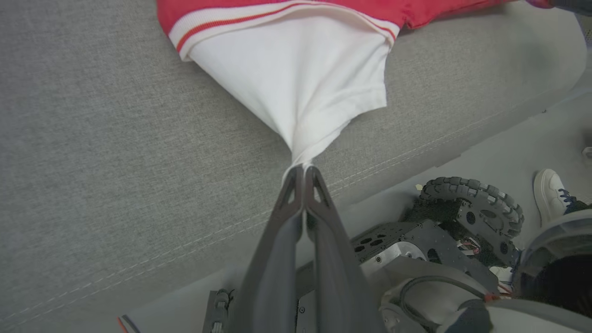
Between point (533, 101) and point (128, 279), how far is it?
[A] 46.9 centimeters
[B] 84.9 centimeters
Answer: [A] 46.9 centimeters
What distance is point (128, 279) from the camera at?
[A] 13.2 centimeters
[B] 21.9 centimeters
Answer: [A] 13.2 centimeters
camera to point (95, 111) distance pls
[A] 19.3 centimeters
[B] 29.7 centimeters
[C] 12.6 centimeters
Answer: [C] 12.6 centimeters
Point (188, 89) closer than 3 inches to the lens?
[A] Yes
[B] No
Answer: [B] No
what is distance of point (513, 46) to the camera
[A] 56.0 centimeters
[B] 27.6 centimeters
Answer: [B] 27.6 centimeters
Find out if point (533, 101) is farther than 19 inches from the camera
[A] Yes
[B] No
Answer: [B] No
